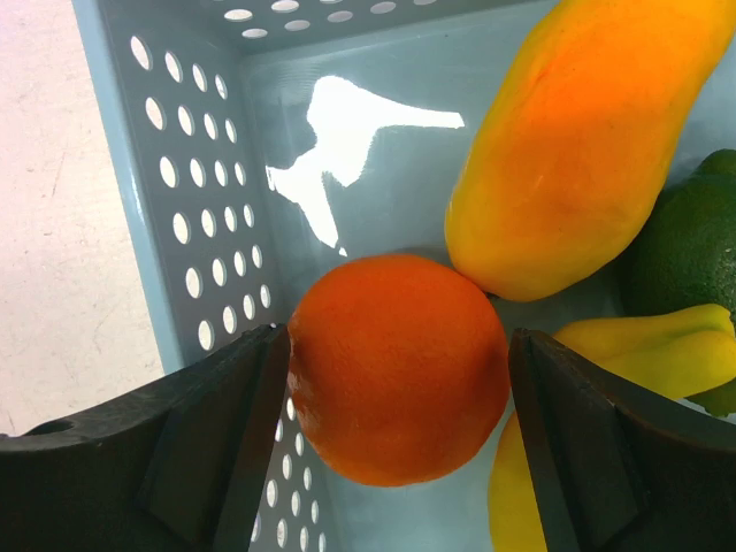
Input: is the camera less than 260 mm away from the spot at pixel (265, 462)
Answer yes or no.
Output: Yes
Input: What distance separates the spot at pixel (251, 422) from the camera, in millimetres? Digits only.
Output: 120
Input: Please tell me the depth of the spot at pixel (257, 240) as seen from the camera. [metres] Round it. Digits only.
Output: 0.18
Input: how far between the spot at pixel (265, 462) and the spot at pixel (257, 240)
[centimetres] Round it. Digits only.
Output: 8
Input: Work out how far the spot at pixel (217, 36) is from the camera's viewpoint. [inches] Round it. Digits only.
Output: 7
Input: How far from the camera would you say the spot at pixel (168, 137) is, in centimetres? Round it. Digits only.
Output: 13
